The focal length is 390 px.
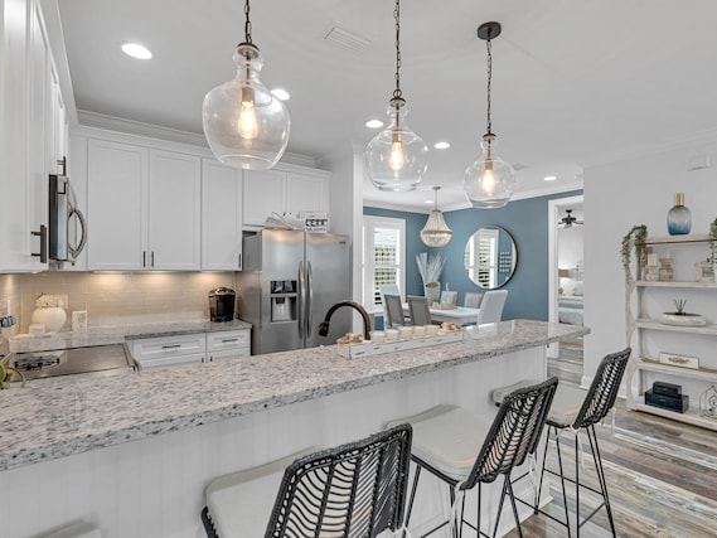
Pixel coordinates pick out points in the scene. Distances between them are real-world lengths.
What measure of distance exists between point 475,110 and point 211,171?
2235 mm

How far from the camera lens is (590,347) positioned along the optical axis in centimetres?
411

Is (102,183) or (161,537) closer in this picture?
(161,537)

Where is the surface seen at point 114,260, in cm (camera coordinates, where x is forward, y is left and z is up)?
(304, 185, 7)

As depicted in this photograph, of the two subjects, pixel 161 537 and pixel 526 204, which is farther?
pixel 526 204

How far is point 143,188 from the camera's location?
3144 millimetres

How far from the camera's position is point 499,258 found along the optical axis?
6341 mm

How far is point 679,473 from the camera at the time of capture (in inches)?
98.9

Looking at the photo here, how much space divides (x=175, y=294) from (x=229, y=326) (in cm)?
68

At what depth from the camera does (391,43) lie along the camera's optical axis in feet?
6.77

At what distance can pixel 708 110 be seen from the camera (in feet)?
9.31

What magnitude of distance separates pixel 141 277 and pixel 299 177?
1.66 m

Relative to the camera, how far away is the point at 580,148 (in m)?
3.76

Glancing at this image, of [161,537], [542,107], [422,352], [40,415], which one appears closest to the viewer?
[40,415]

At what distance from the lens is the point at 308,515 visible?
83cm

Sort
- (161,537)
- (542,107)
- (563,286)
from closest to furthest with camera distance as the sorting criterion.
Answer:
(161,537)
(542,107)
(563,286)

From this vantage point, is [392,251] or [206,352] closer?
[206,352]

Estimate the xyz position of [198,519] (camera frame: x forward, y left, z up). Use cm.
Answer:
(113, 45, -71)

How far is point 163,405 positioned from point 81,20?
2.02 m

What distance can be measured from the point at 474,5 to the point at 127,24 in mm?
1669

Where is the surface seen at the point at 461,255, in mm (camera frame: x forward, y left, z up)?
(7030, -1883, 250)

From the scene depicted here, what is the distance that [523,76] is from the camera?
238 cm

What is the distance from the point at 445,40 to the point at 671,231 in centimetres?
279
